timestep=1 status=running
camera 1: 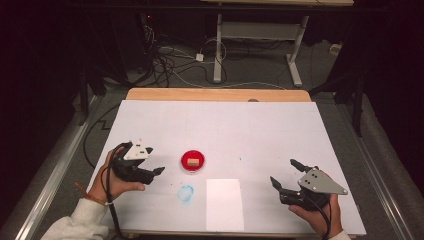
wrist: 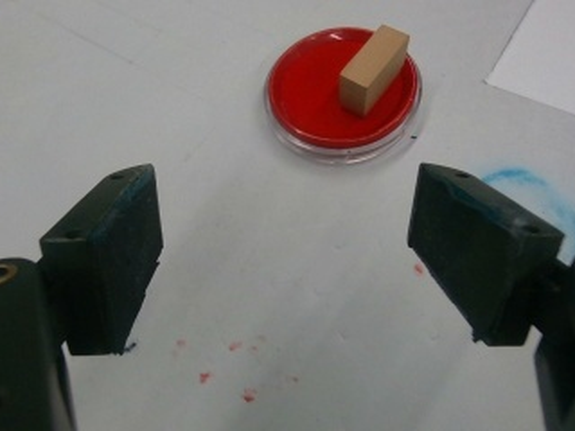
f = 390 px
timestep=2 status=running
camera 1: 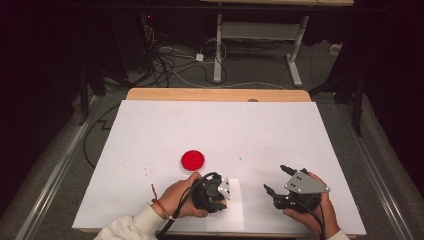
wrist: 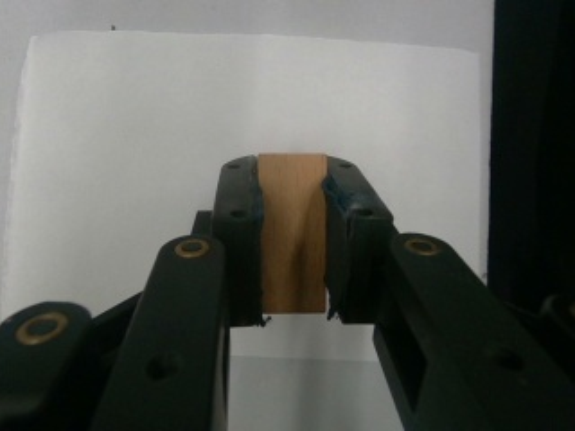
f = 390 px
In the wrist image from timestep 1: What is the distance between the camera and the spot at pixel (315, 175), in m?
0.201m
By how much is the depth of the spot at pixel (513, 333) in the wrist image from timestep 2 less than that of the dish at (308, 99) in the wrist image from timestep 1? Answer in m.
0.150m
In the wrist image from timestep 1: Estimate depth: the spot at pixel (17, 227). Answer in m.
0.209m
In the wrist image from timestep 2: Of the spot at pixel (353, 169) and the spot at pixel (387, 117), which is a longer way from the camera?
The spot at pixel (387, 117)
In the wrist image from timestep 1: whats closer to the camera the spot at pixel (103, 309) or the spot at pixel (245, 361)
The spot at pixel (103, 309)
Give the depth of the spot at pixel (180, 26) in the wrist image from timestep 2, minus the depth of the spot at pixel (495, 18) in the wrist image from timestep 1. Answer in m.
-0.098m
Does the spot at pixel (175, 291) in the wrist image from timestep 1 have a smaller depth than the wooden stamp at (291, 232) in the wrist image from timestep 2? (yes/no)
No
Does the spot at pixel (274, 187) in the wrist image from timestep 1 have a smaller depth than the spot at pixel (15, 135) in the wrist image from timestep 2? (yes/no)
No
